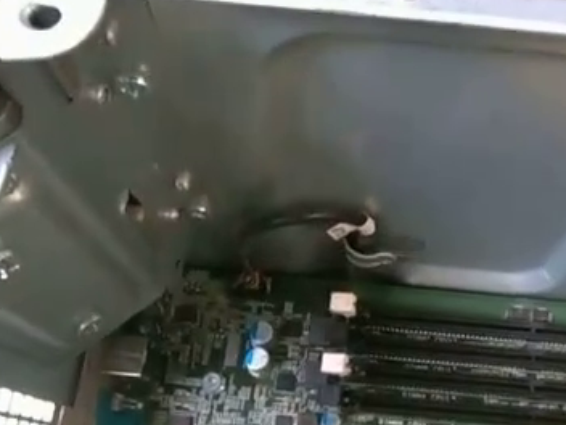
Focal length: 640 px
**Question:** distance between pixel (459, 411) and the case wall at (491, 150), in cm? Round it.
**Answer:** 10 cm.

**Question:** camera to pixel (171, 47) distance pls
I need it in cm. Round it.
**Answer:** 12 cm.

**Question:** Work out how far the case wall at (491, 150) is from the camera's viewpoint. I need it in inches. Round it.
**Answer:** 6 in.

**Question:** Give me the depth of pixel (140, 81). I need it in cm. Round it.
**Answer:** 13 cm.

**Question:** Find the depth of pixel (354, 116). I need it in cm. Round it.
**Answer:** 14 cm.

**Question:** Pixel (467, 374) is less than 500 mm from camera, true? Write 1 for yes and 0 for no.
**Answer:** 1

